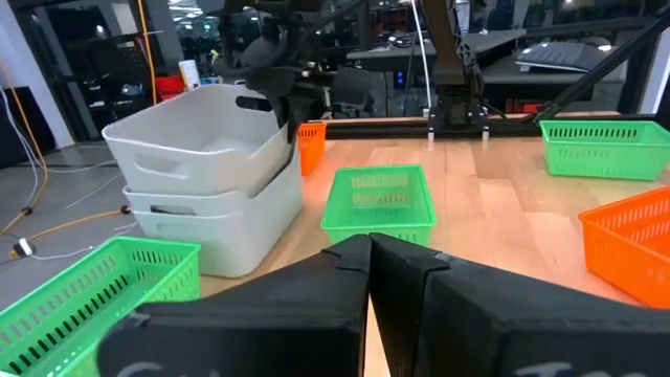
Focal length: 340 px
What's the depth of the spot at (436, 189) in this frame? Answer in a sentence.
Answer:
It's roughly 52.0 centimetres from the lens.
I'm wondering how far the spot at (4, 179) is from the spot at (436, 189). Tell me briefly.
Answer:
Close to 407.6 centimetres.
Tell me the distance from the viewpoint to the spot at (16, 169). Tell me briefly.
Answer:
331.5 centimetres, roughly.
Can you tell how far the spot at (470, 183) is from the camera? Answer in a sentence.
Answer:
I'd say 52.3 centimetres.
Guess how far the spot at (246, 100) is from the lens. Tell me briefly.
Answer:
Depth: 48.1 centimetres.
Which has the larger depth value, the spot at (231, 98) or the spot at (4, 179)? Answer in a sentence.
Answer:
It would be the spot at (4, 179).
